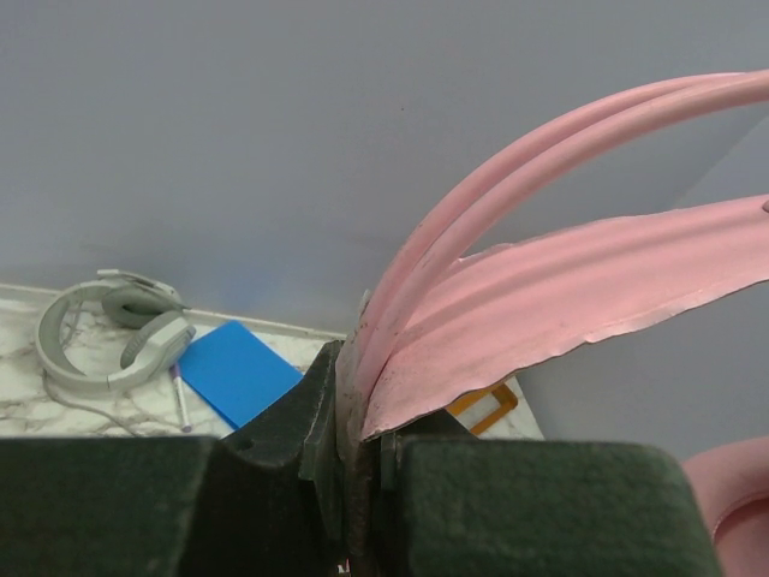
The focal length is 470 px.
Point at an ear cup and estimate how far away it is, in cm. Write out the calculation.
Pixel: (139, 339)
Opposite edges: (120, 362), (171, 311)
Size in pixels = sqrt((171 - 120)^2 + (362 - 311)^2) = 72 px
True size: about 10.0 cm
Distance = focal length * true size / size in pixels = 470 * 10.0 / 72 = 65.3 cm
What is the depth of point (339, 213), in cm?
76.4
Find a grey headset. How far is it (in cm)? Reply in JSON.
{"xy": [142, 303], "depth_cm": 73.1}
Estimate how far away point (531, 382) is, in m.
1.193
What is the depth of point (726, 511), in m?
0.181
